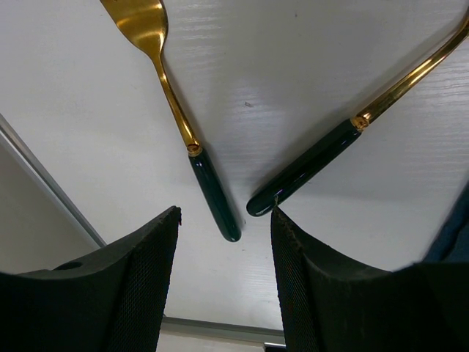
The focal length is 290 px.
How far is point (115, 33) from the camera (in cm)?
12.5
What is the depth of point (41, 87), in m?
0.152
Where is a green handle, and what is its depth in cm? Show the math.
Position in the image: (209, 181)
Opposite edges: (206, 200), (223, 193)
Size in the image = √((223 − 206)² + (200 − 193)²) = 18 px
Actual size ≈ 1.1 cm
Depth = focal length × actual size ÷ size in the image = 290 × 1.1 ÷ 18 = 17.7 cm
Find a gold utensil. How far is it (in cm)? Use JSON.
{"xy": [141, 20], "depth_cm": 11.8}
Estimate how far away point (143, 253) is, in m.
0.091
